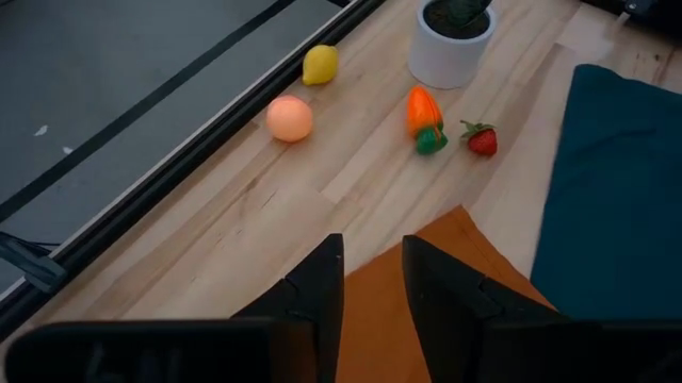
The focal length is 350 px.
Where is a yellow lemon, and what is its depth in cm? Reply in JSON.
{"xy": [319, 65], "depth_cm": 43.3}
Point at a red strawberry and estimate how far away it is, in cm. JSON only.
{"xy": [482, 138], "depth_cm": 39.1}
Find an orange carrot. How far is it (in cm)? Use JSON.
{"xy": [423, 110], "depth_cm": 39.6}
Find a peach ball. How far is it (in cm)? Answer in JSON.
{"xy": [290, 118], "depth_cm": 38.3}
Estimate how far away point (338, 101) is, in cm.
44.4
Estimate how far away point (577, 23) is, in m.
0.521
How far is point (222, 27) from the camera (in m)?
1.773
